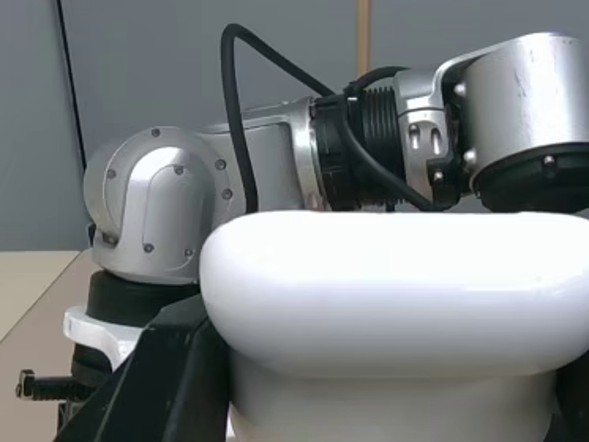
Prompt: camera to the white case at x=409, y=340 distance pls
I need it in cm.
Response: Approximately 7.2 centimetres

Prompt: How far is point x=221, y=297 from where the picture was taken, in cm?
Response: Approximately 7.6 centimetres

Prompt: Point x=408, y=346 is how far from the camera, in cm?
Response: Approximately 7.3 centimetres

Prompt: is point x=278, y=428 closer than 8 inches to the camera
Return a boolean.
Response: True

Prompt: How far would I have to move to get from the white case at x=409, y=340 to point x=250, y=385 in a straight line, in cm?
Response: Approximately 2.7 centimetres

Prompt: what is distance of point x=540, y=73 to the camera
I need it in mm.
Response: Approximately 267 millimetres

